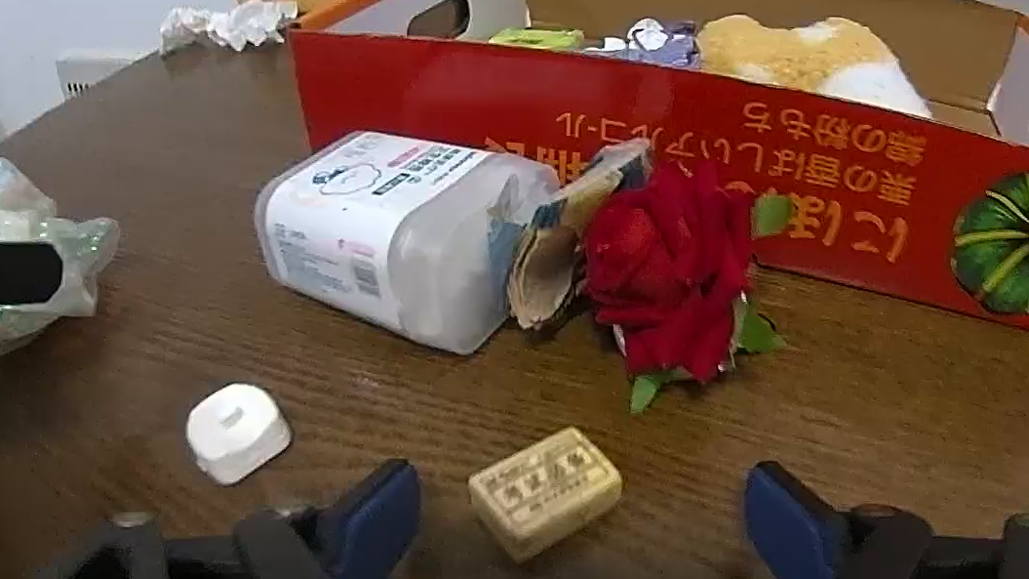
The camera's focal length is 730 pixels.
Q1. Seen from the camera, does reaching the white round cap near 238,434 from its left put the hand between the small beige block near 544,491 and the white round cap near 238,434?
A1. no

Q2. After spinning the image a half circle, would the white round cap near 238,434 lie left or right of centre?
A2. right

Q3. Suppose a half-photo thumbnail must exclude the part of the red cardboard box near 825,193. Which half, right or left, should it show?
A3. left

